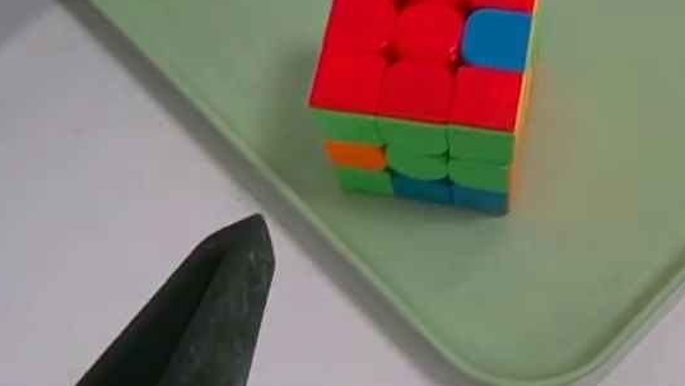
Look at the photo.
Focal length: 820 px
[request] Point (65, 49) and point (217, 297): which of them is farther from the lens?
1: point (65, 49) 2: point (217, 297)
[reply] 1
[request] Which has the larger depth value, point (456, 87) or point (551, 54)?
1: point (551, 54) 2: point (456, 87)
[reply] 1
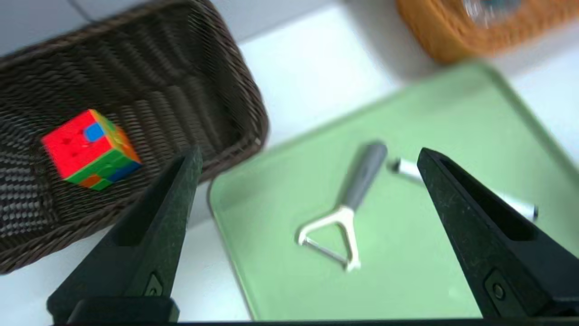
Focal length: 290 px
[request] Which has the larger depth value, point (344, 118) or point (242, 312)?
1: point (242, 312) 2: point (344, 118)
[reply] 2
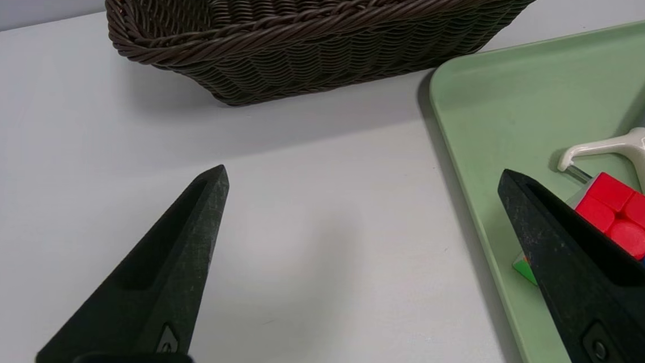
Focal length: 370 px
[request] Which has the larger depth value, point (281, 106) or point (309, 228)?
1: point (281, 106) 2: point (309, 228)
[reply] 1
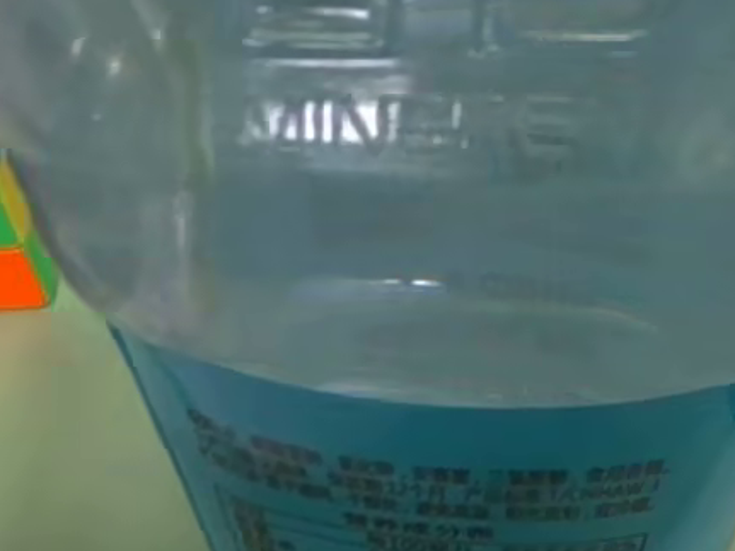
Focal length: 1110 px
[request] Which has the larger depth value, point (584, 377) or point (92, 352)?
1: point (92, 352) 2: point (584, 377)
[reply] 1
